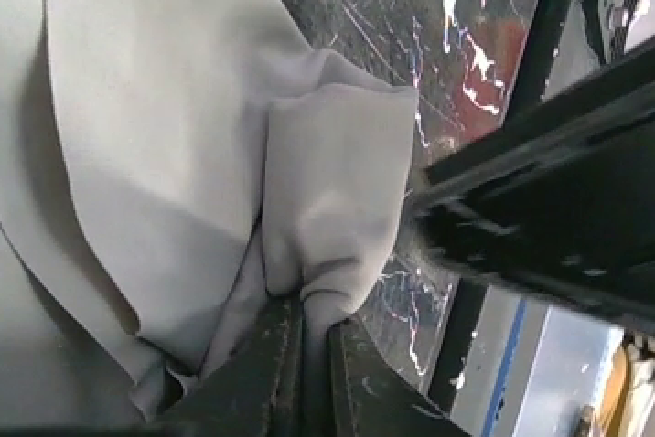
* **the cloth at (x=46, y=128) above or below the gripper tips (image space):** above
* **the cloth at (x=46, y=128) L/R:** left
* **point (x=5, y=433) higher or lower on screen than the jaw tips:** lower
